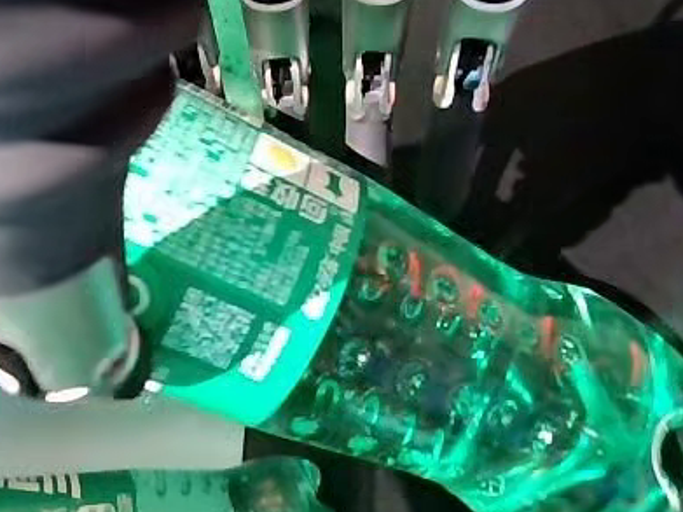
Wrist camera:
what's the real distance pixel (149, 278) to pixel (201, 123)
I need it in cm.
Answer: 3.0 centimetres
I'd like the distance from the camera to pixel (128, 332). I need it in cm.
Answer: 7.8 centimetres
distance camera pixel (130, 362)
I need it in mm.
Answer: 82 millimetres
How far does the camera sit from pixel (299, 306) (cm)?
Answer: 10.1 centimetres
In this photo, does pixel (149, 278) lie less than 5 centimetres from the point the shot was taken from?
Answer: No
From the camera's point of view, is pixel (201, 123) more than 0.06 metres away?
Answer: Yes
